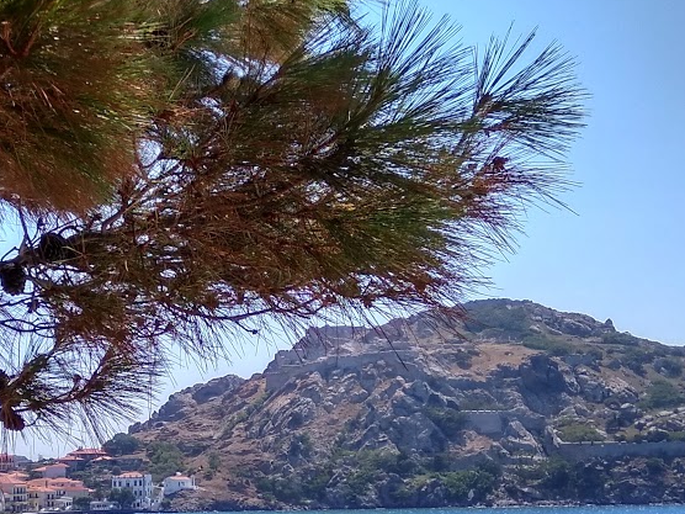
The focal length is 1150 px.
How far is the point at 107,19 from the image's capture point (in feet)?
5.00

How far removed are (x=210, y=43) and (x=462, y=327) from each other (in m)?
0.75

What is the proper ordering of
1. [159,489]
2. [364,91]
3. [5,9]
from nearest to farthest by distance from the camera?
1. [5,9]
2. [364,91]
3. [159,489]

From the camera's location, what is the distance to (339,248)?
79.7 inches

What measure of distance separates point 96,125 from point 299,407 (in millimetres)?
68877

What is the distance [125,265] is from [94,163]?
43cm

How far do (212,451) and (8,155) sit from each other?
6291cm

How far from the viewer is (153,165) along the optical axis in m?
2.07

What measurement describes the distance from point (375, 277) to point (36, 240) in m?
0.62

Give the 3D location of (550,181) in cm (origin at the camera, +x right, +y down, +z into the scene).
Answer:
(37, -13, 221)

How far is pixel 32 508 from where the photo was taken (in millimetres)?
8769

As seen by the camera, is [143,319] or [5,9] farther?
[143,319]

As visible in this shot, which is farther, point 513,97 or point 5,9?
point 513,97

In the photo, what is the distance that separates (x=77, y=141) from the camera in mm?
1593

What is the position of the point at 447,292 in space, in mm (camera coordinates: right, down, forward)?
(195, 71, 2262)

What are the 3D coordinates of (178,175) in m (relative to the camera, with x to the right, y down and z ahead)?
(-0.30, -0.15, 2.07)

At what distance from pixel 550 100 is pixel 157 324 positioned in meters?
0.81

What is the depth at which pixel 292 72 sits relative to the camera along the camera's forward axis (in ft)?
6.77

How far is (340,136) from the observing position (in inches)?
77.1

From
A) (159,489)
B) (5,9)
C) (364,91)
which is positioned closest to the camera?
(5,9)

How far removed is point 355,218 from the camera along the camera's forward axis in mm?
2005

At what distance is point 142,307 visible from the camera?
211cm

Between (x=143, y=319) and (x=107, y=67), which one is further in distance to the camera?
(x=143, y=319)
